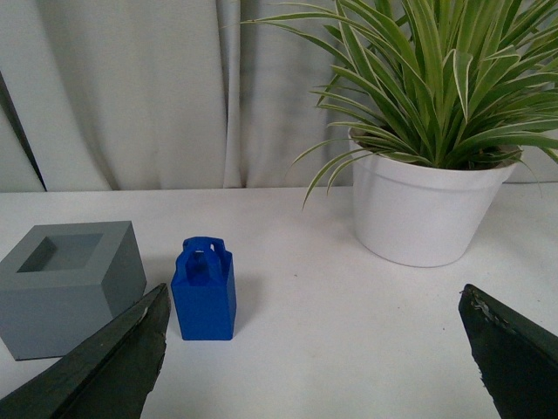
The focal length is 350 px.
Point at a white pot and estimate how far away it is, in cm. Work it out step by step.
Pixel: (427, 209)
Edges: (353, 209), (484, 214)
Size in the image = √((484 − 353)² + (214 − 209)²) = 131 px
Actual size ≈ 14.7 cm
Distance from the camera = focal length × actual size ÷ size in the image = 350 × 14.7 ÷ 131 = 39.3 cm
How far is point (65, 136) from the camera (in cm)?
51.7
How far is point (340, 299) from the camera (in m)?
0.368
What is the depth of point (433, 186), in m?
0.337
